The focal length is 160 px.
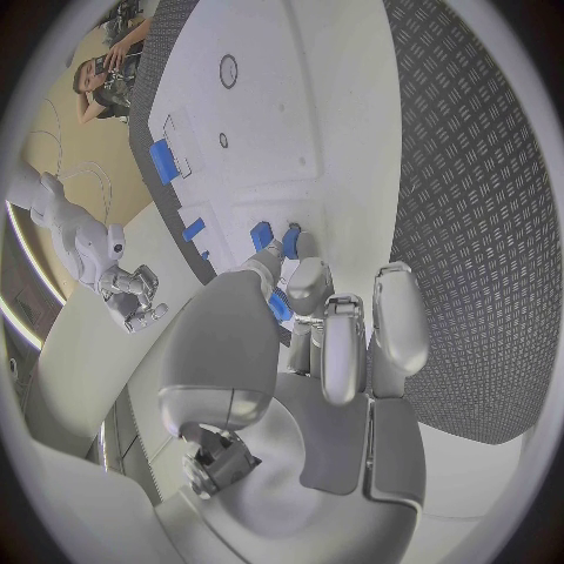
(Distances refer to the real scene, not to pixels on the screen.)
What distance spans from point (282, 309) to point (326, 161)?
166 millimetres

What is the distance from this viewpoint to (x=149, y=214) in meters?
0.991

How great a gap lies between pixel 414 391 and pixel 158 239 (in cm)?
159.3

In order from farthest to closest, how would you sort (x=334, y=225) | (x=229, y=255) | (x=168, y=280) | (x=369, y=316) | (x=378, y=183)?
(x=168, y=280) > (x=229, y=255) > (x=369, y=316) > (x=334, y=225) > (x=378, y=183)

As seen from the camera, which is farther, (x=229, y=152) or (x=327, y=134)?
(x=229, y=152)

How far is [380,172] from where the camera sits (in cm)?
7.4

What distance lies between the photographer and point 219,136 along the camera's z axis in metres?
0.122

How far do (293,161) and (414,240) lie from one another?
0.094 m

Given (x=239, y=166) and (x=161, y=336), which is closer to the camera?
(x=239, y=166)

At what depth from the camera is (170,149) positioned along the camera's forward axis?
179mm

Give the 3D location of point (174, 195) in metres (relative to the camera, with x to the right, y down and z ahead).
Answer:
(-0.243, -0.156, 0.285)

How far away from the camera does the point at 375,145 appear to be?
6.7 cm

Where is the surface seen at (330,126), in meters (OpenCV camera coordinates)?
(0.027, -0.074, 0.075)

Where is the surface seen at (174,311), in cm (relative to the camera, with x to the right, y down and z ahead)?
(-107.5, 21.8, 134.5)

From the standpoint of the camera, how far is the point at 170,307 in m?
1.285

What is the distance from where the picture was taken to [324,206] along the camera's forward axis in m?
0.109

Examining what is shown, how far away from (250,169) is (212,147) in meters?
0.063

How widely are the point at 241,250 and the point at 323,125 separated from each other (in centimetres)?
17.2

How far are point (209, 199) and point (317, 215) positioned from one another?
0.163m

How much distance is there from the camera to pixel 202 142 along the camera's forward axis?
14.2 cm

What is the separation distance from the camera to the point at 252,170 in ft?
0.406

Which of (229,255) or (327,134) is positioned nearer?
(327,134)

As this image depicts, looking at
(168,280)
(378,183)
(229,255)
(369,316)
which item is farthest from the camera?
(168,280)
